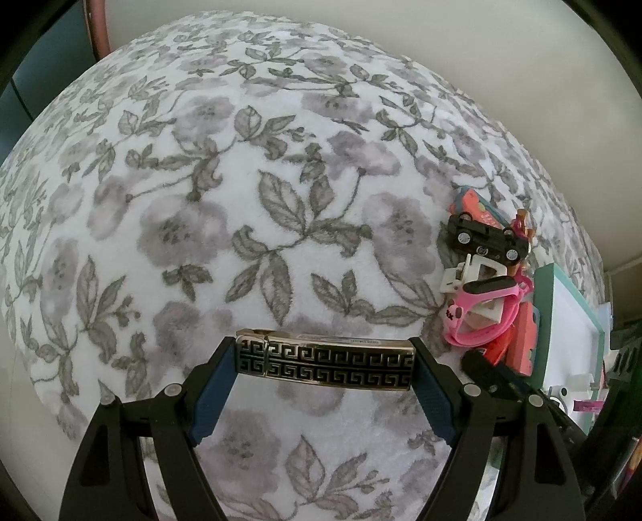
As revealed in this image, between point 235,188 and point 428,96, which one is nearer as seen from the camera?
point 235,188

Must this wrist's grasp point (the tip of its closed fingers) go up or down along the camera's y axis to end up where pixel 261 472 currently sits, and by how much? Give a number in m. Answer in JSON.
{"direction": "down", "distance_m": 0.089}

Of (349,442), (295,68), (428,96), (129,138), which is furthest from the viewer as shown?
(428,96)

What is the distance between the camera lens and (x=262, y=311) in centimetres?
14.4

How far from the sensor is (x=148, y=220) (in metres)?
0.14

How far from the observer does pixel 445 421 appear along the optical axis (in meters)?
0.06

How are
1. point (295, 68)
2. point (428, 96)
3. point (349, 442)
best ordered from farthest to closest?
1. point (428, 96)
2. point (295, 68)
3. point (349, 442)

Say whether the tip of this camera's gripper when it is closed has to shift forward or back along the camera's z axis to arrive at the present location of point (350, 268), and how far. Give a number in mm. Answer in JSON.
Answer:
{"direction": "forward", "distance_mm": 32}

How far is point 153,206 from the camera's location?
0.15 m

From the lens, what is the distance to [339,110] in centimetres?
20.4

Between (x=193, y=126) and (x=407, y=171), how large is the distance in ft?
0.65

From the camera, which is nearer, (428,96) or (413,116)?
(413,116)

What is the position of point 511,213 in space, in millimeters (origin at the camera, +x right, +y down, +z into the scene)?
(224, -73, 219)

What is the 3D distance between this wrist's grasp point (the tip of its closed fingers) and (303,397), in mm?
40

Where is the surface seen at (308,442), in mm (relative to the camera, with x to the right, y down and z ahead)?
(-7, 103, 127)

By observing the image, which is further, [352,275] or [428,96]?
[428,96]

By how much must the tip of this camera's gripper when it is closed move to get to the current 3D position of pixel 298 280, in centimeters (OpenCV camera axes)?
(-1.3, -3.2, 2.3)

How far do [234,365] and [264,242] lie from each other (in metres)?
0.08

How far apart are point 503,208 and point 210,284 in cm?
29.9

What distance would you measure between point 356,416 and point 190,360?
0.11 metres

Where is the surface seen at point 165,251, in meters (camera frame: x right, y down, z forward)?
(-0.103, -0.016, 0.141)

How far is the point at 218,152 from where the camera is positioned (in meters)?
0.17

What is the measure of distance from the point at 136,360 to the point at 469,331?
229 millimetres

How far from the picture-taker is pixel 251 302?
14.5 centimetres

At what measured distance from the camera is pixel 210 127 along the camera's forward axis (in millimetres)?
173

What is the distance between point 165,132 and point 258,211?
13.1 cm

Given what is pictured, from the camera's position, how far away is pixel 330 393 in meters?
0.14
